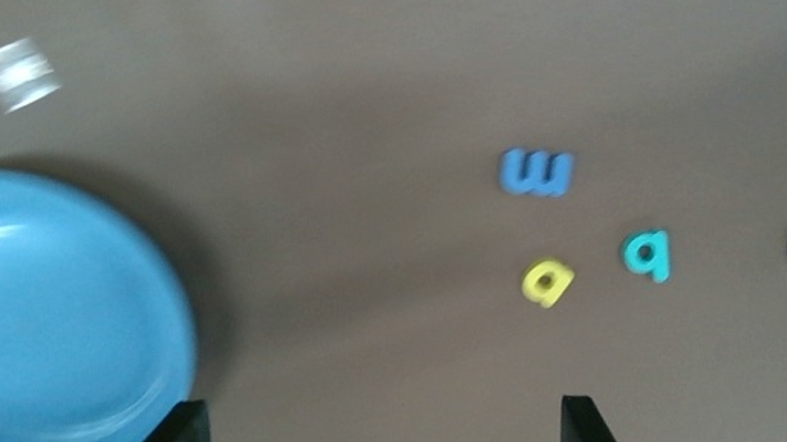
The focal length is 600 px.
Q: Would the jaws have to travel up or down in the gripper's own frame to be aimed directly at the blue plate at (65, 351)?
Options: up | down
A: down
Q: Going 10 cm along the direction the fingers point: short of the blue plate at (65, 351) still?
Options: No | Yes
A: Yes
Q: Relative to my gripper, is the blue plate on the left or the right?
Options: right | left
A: left
